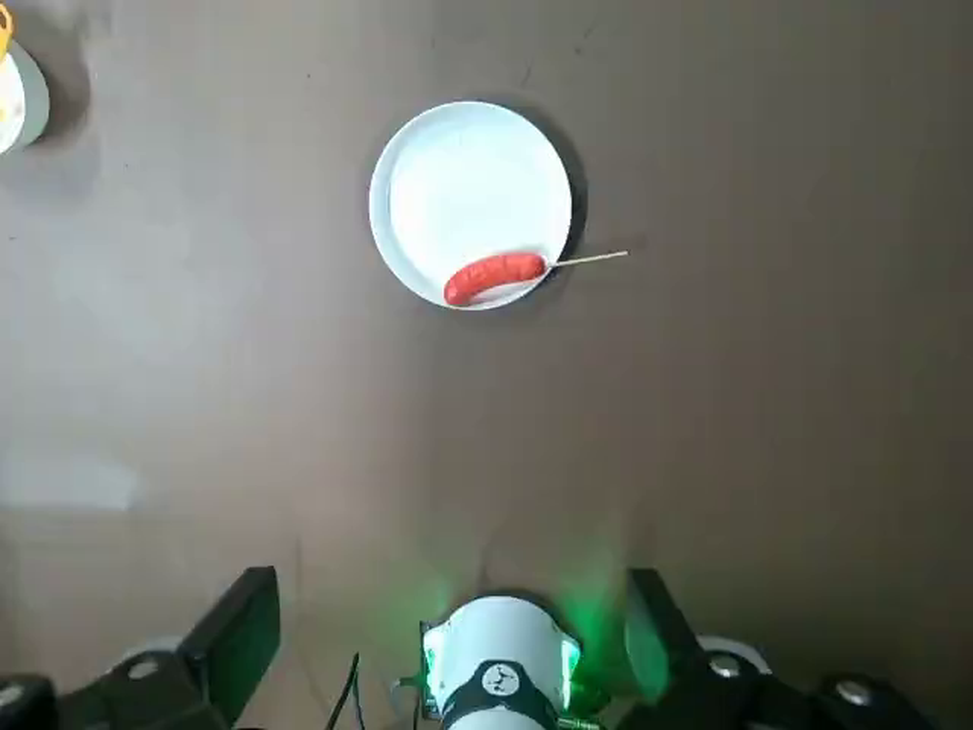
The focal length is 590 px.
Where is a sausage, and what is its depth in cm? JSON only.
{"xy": [502, 269], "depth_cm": 54.0}
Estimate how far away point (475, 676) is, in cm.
59.6
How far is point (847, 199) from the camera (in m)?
0.532
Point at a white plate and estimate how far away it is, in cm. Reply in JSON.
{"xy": [472, 186], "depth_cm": 54.1}
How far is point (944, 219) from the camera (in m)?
0.534
